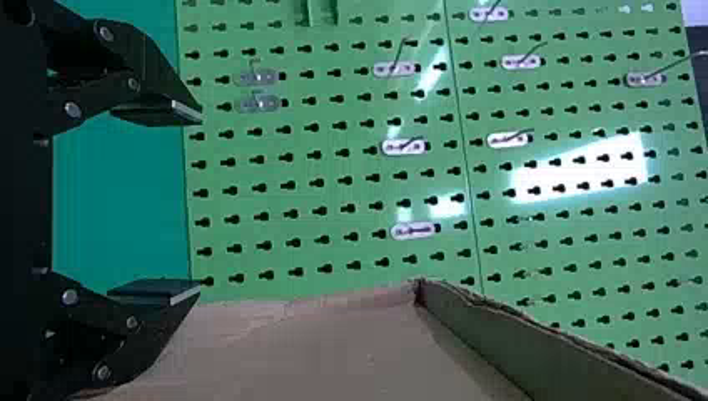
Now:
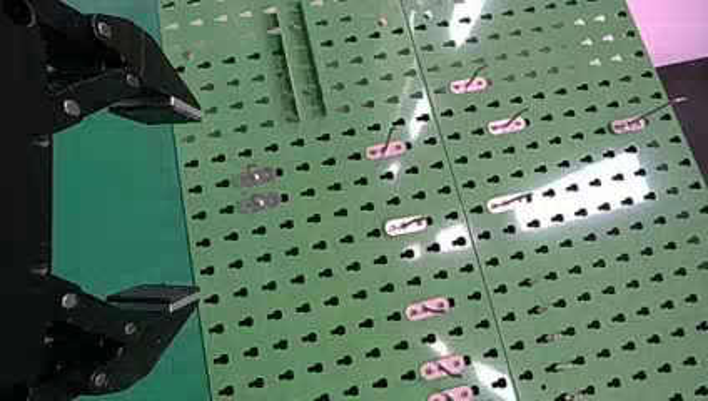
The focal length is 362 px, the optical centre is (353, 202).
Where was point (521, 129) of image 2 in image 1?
[535, 68]
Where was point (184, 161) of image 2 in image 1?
[185, 50]
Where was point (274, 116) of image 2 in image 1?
[283, 16]
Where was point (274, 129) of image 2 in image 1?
[282, 31]
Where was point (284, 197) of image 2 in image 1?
[284, 102]
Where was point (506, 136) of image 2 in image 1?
[519, 72]
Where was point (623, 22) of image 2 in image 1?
out of view
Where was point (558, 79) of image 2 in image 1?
[582, 21]
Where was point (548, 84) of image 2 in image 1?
[571, 25]
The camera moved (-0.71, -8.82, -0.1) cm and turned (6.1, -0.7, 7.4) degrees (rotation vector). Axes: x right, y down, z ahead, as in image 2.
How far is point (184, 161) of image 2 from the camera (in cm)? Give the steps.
Same point in image 1: (185, 50)
Lens distortion: small
With the camera's turn undone = (185, 50) rotated by (-6.1, 0.7, -7.4) degrees = (181, 115)
Disparity in y = 115 - 161 = -46 px
Pixels from centre = 115 - 202 = -87 px
Depth = (focal length · move down - pixels from centre · move ahead) / disparity = (362 · (-8.82) - (-87) · (-0.1)) / (-46) = (-3192.84 - 8.7) / (-46) = -3201.54 / (-46) = 69.6 cm
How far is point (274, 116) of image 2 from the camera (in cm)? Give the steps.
Same point in image 1: (283, 16)
Lens distortion: small
With the camera's turn undone = (283, 16) rotated by (-6.1, 0.7, -7.4) degrees = (271, 72)
Disparity in y = 72 - 116 = -44 px
Pixels from centre = 72 - 202 = -130 px
Depth = (focal length · move down - pixels from centre · move ahead) / disparity = (362 · (-8.82) - (-130) · (-0.1)) / (-44) = (-3192.84 - 13) / (-44) = -3205.84 / (-44) = 72.9 cm
